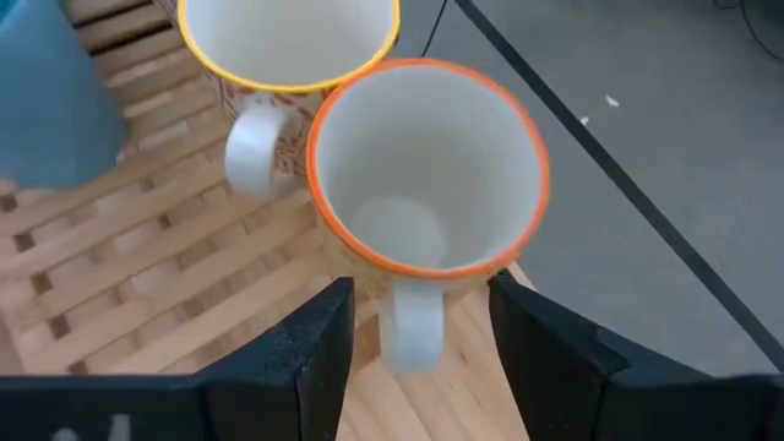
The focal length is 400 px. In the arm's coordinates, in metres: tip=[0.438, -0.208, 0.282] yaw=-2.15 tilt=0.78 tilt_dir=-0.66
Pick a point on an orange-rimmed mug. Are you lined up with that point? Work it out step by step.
Orange-rimmed mug: pixel (422, 172)
Going straight down, the gripper lands at: (421, 303)
Gap right in the image ≈ 0.004 m
Gap up in the image ≈ 0.056 m
Image right, in the arm's axes = (cos(yaw), sin(yaw)) = (cos(-2.15), sin(-2.15)) = (-0.547, -0.837)
Image up, in the arm's axes = (-sin(yaw), cos(yaw)) = (0.837, -0.547)
Move = gap right · image right + gap up · image up = 0.004 · (-0.547, -0.837) + 0.056 · (0.837, -0.547) = (0.045, -0.034) m
Goal = tip + move = (0.438, -0.208) + (0.045, -0.034) = (0.483, -0.242) m
Distance to move = √(0.045² + (-0.034)²) = 0.056 m
Lined up (within 0.02 m)? 0.056 ≥ 0.02, so no
